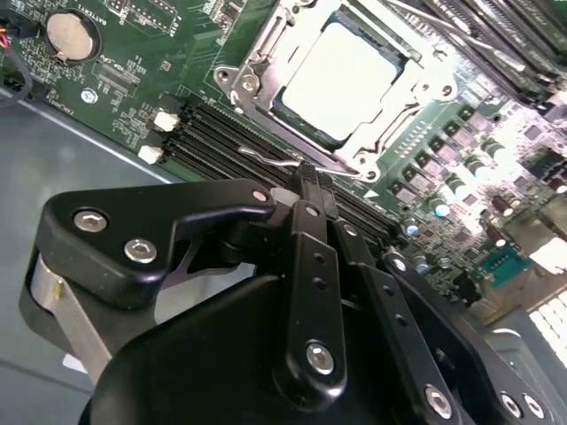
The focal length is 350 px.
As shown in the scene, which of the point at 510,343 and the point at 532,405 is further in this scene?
the point at 510,343

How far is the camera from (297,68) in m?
0.16

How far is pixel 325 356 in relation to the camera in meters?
0.06

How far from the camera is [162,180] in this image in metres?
0.19

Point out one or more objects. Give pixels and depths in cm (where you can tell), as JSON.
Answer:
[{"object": "motherboard", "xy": [134, 53], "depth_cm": 16.6}, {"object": "thin wire lever", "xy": [283, 163]}, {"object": "cpu", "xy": [341, 79], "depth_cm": 16.1}]

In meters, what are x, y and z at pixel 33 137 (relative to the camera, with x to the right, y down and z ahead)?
(-0.121, -0.036, 0.169)

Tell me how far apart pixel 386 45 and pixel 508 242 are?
0.477 ft

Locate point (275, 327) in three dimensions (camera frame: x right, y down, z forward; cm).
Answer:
(-0.1, 2.4, 7.2)

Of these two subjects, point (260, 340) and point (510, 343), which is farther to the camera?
point (510, 343)

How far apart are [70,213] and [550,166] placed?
214 millimetres

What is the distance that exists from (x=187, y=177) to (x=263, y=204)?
0.10 m

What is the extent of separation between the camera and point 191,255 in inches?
3.94

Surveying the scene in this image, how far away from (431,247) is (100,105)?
0.680 ft

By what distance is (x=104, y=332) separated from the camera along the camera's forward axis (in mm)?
65

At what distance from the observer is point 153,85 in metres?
0.17

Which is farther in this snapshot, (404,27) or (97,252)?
(404,27)

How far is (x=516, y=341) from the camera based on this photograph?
0.19m

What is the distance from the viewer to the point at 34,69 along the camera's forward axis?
17.1 centimetres
